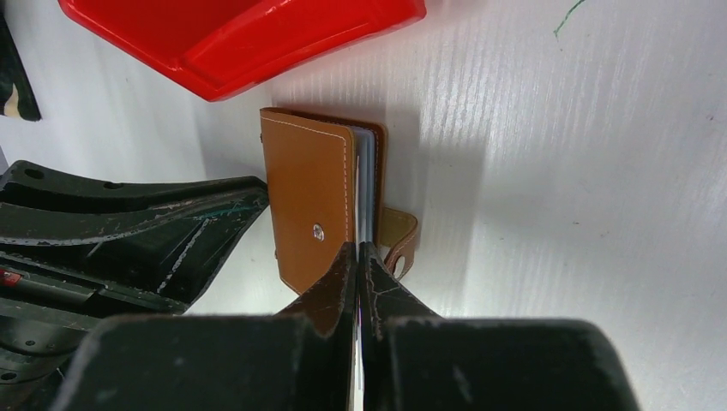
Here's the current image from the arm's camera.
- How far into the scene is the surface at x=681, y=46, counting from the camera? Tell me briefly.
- About 10.4 centimetres from the camera.
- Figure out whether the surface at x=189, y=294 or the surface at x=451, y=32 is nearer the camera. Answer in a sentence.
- That's the surface at x=451, y=32.
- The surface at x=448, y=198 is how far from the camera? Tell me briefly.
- 16.1 centimetres from the camera.
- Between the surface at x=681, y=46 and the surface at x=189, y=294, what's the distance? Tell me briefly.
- Best guess: 23.6 centimetres.
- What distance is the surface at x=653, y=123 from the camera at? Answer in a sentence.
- I'd say 11.2 centimetres.
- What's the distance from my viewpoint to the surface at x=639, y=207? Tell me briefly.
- 12.2 centimetres or so.
